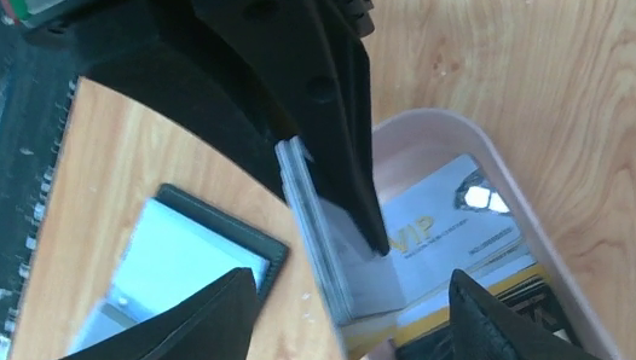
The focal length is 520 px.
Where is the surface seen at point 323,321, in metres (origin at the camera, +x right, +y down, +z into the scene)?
(0.003, 0.081, 0.292)

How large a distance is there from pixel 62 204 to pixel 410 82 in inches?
10.23

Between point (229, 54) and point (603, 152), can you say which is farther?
point (603, 152)

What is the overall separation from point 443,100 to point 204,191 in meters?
0.161

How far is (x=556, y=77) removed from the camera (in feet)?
0.918

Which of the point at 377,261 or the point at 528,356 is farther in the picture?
the point at 377,261

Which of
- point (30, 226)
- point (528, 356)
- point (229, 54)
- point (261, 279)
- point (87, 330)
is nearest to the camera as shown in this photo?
point (528, 356)

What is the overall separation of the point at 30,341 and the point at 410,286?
0.267 metres

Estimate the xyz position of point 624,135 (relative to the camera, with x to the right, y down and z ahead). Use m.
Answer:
(0.160, -0.023, 0.258)

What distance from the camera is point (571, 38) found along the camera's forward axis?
0.283 metres

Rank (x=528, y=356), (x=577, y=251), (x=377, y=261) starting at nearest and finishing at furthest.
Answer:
(x=528, y=356) < (x=377, y=261) < (x=577, y=251)

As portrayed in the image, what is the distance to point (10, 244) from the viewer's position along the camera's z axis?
395 millimetres

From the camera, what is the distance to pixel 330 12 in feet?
0.470

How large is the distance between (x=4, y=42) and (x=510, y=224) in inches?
16.48

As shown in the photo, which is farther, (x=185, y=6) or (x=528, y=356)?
(x=185, y=6)

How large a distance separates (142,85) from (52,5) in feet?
0.074

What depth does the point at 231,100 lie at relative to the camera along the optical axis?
0.456 ft

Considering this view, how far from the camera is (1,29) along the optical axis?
1.486 ft

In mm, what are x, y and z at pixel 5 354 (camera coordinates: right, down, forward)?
(-214, 121, 371)

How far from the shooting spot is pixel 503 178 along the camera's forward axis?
9.45 inches

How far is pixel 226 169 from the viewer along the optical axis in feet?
1.127

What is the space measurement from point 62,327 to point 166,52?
12.06 inches

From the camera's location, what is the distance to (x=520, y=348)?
3.27 inches
